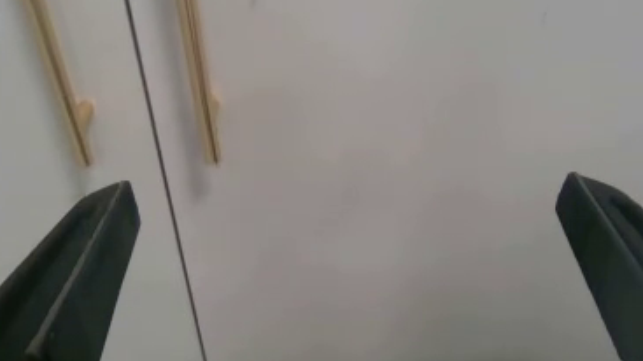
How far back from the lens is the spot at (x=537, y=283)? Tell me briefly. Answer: Approximately 0.445 meters.
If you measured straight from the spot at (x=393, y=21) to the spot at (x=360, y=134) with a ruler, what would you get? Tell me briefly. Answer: approx 0.073 meters
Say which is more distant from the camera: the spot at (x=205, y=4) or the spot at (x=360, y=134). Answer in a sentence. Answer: The spot at (x=360, y=134) lies farther out.
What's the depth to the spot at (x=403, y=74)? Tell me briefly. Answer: 0.337 meters from the camera.
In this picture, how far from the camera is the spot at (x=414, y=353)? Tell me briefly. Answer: Approximately 0.490 meters.
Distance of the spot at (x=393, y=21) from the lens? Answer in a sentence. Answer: I'd say 0.318 meters.
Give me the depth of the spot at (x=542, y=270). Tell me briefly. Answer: 0.437 meters from the camera.
